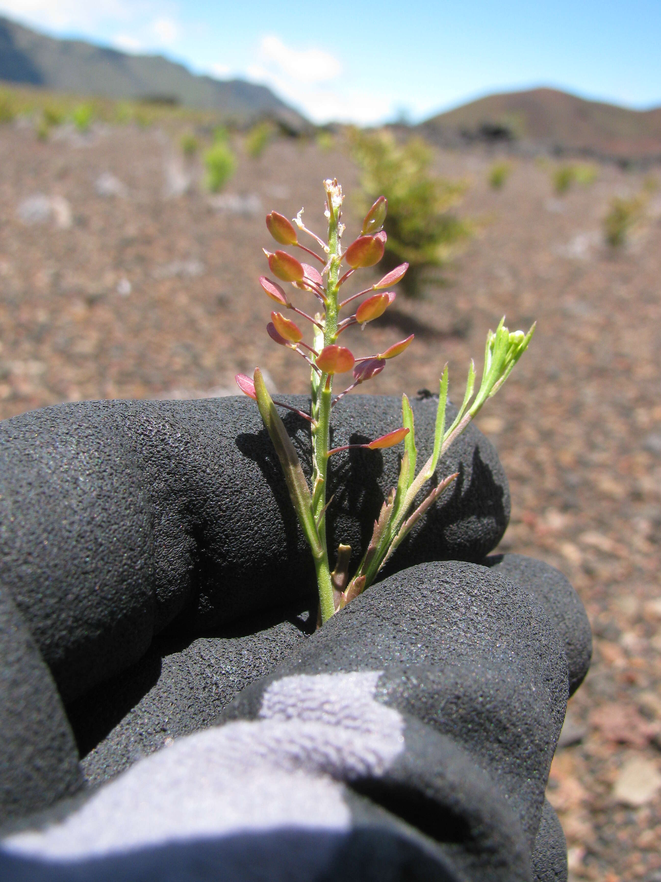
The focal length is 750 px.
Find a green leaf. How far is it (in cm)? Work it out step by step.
Position in the image: (289, 465)
Edge pixels: (255, 368), (319, 556)
Size in pixels = √((319 - 255)² + (556 - 368)²) = 199 px
True size ≈ 2.7 cm
Depth = focal length · true size / size in pixels = 750 · 2.7 / 199 = 10.2 cm
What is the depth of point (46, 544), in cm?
8.6
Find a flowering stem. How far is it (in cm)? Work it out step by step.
Position in the image: (326, 406)
Edge pixels: (322, 618), (330, 181)
Size in pixels = √((330 - 322)² + (618 - 181)²) = 437 px
True size ≈ 5.9 cm
Depth = focal length · true size / size in pixels = 750 · 5.9 / 437 = 10.1 cm
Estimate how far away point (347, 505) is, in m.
0.11
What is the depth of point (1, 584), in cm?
8.3
